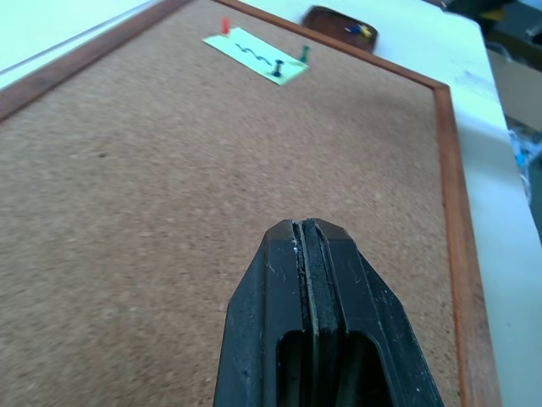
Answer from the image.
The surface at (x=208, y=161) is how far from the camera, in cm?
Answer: around 20 cm
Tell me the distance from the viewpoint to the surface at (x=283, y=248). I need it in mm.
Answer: around 75 mm
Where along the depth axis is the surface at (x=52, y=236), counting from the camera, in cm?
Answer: around 15 cm
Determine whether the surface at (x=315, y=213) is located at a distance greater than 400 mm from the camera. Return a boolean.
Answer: false
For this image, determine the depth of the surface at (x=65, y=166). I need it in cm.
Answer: around 17 cm
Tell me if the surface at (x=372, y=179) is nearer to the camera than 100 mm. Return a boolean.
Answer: false
